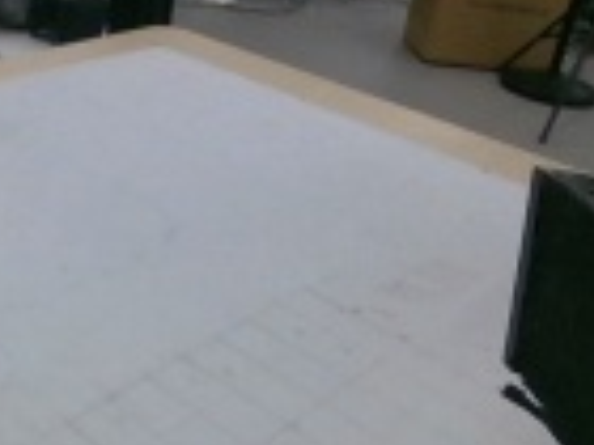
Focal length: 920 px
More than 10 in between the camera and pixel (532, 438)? Yes
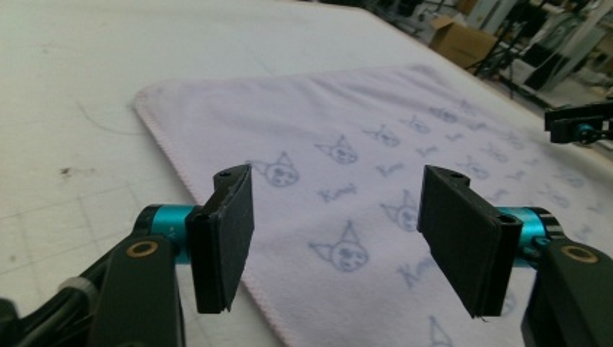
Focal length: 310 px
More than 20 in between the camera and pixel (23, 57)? No
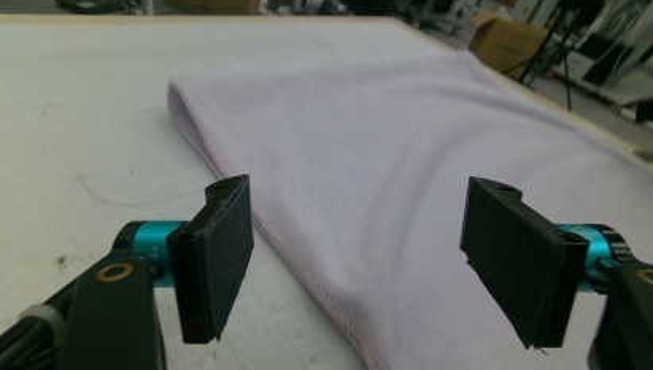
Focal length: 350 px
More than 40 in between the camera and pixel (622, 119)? Yes
